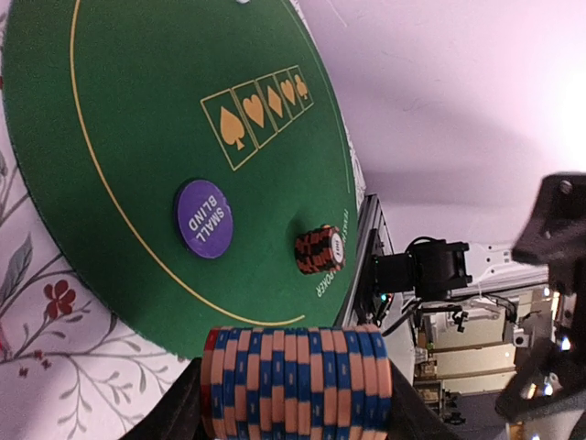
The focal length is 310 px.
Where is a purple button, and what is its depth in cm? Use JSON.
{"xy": [204, 214], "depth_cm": 17.8}
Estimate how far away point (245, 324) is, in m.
0.198
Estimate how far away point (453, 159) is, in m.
0.570
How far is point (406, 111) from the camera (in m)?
0.545
